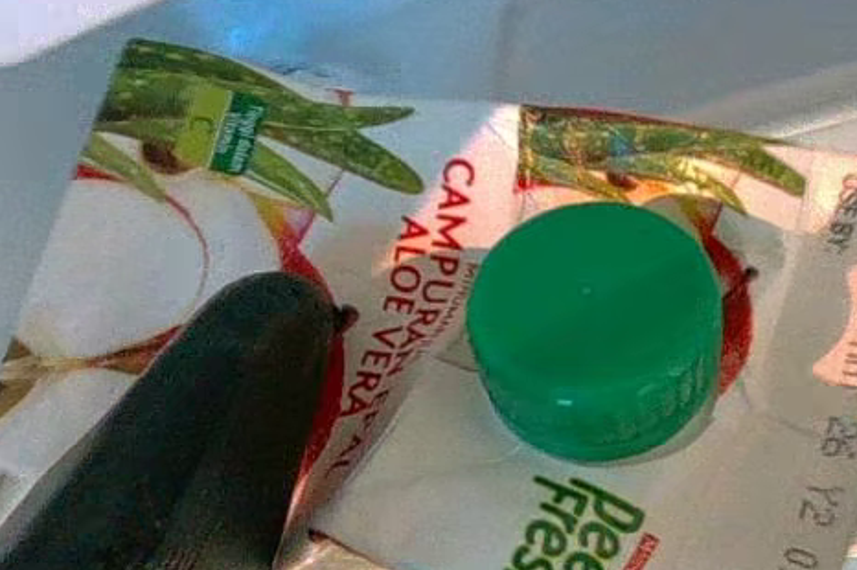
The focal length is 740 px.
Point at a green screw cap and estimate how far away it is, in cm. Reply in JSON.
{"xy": [594, 322], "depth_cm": 7.3}
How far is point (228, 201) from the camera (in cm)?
11.1
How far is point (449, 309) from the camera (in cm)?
9.8
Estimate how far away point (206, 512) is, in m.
0.07
